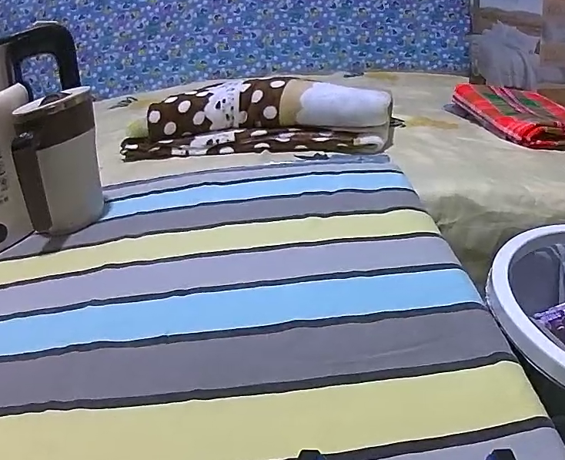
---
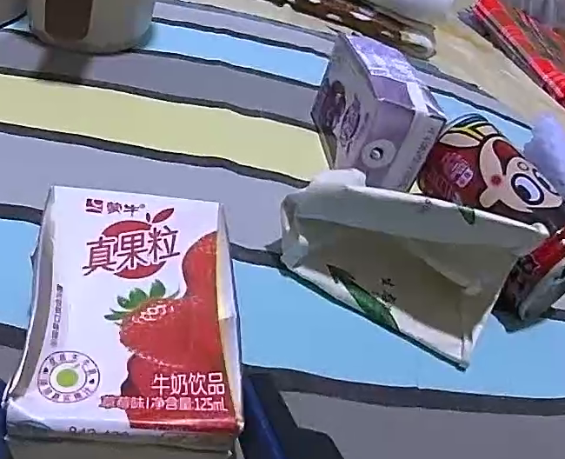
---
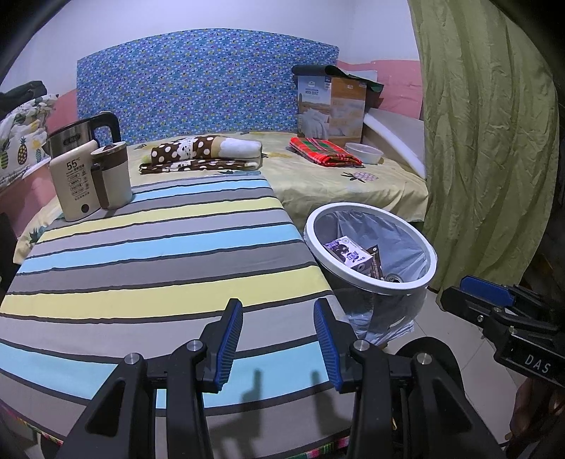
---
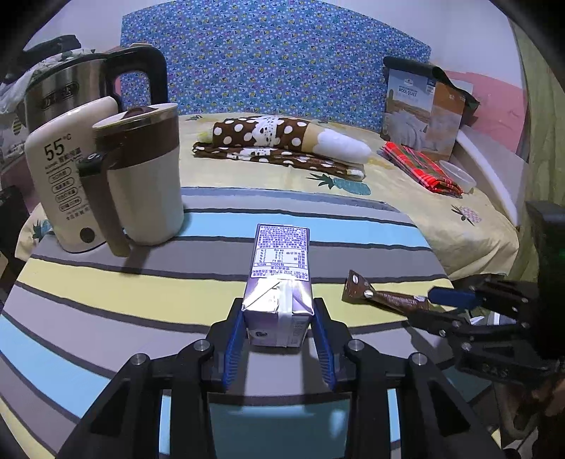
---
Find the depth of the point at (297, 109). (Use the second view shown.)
approx. 0.292 metres
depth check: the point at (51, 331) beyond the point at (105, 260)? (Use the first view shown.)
no
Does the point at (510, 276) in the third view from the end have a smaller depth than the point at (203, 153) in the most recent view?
yes
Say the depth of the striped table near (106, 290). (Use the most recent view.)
approx. 0.153 metres
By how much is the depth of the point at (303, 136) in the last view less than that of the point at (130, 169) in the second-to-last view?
0.231 metres
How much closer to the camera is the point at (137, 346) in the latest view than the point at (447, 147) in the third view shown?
0.610 metres
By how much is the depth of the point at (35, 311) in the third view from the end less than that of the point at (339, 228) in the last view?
0.144 metres
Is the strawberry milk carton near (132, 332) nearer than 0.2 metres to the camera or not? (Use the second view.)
yes
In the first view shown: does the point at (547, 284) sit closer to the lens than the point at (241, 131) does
yes
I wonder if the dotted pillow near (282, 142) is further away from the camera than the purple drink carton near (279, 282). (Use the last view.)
yes
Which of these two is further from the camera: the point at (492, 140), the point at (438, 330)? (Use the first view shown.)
the point at (492, 140)
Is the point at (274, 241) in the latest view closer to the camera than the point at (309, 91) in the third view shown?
yes
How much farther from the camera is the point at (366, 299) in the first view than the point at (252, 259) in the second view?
0.114 metres
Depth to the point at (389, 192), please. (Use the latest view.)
approx. 0.535 metres
